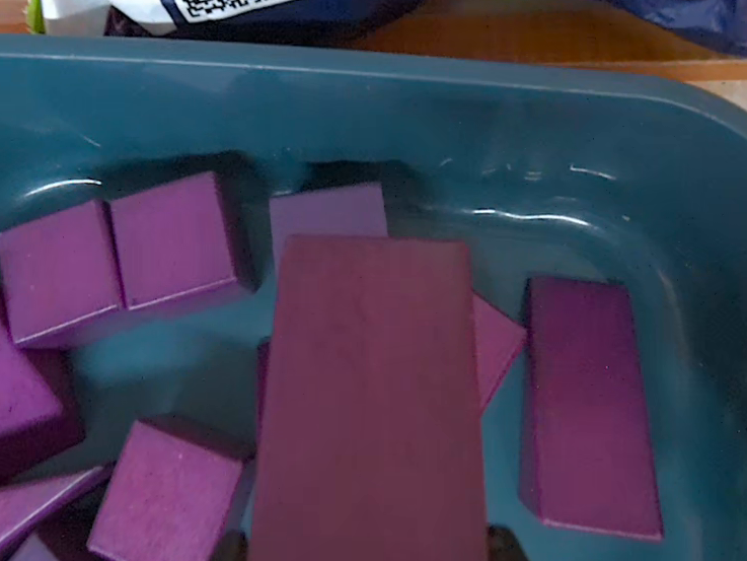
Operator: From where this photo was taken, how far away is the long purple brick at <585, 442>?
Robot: I'd say 0.17 meters.
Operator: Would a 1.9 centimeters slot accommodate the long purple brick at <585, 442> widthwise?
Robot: No.
